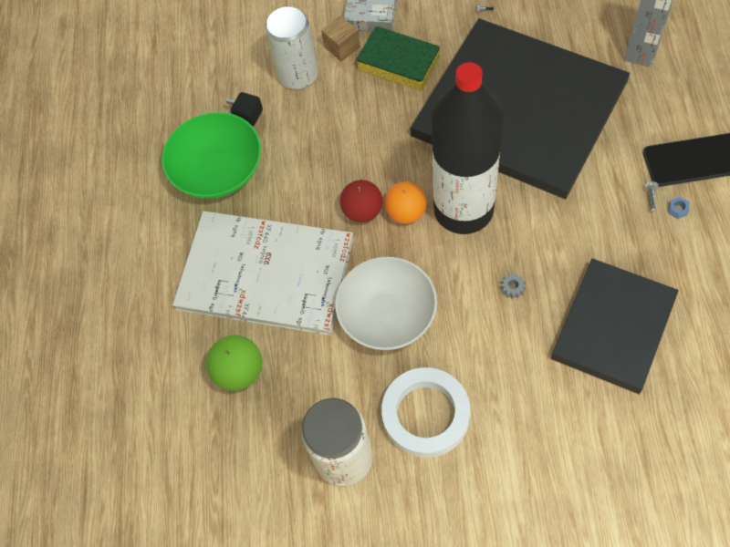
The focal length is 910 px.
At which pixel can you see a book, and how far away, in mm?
(265, 272), 1288 mm

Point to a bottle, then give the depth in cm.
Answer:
(465, 152), 111.9 cm

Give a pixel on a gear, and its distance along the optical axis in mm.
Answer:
(511,291), 1249 mm

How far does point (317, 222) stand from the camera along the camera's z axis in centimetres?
133.6

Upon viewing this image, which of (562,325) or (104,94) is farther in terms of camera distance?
(104,94)

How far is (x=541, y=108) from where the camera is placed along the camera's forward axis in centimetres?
136.4

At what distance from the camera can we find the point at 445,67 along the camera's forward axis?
56.77 inches

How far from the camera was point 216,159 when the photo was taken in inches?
54.89

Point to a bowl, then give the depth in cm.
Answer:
(386, 303), 126.6 cm

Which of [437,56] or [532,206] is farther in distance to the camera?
[437,56]

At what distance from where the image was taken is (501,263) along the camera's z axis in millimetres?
1284

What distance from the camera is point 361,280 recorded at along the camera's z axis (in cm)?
126.7

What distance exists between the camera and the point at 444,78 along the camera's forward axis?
140.2cm

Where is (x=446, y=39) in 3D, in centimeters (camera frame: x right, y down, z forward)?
(13.2, -37.8, 146.6)

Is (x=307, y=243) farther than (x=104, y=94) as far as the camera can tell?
No

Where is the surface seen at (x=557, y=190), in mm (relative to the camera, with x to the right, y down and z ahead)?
(277, -120, 1309)

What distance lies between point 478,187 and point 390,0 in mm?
448

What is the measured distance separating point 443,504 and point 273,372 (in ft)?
0.95

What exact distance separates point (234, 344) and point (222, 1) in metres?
0.66

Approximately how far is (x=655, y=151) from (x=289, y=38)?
0.56 metres

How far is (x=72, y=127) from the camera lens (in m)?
1.45
